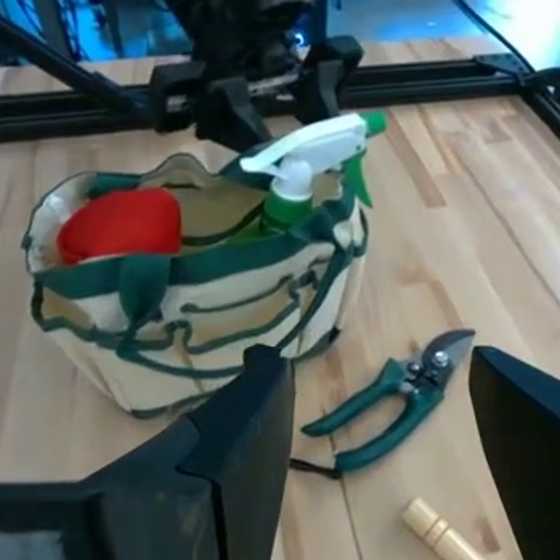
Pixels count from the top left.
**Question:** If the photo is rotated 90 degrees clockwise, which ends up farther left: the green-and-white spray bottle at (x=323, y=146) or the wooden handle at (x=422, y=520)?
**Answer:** the wooden handle

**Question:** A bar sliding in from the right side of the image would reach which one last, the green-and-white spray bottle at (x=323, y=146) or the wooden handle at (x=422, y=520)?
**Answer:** the green-and-white spray bottle

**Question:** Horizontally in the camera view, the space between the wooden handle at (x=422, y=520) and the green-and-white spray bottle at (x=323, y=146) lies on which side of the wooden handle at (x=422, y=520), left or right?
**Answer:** left

